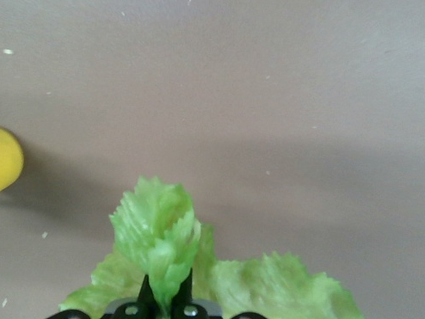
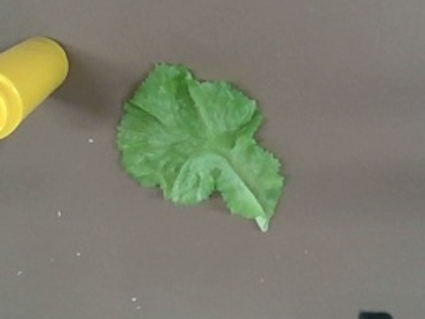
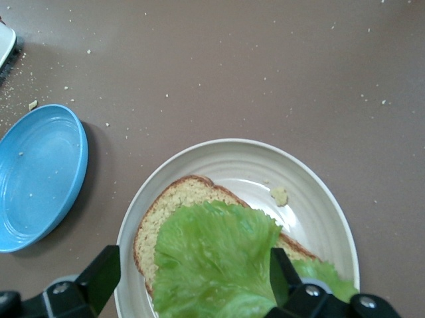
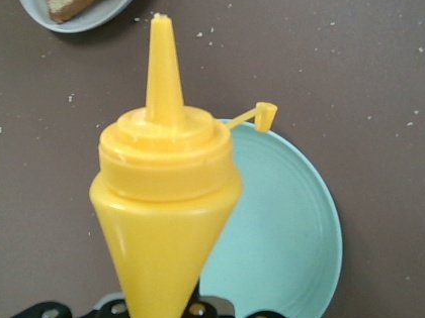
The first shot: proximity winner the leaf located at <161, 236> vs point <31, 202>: the leaf located at <161, 236>
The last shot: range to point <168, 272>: 0.103 m
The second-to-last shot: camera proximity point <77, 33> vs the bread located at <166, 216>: the bread located at <166, 216>
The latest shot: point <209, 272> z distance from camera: 0.362 m
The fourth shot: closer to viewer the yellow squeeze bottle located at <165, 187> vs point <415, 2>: the yellow squeeze bottle located at <165, 187>
